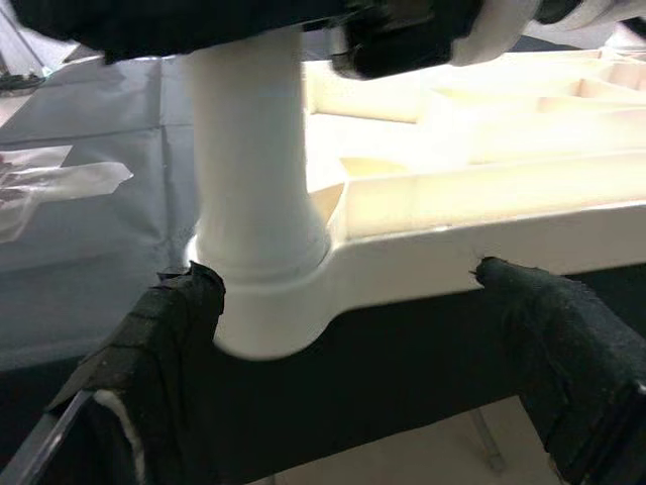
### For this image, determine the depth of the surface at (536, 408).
3.1 inches.

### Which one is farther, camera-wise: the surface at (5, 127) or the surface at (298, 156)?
The surface at (5, 127).

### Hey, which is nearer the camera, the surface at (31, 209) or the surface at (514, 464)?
The surface at (31, 209).

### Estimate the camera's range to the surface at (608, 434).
2.4 inches.

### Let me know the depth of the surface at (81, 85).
19.0 inches.

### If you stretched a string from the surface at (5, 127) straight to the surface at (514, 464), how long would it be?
37.1 inches.

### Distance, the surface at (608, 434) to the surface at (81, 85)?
22.9 inches.

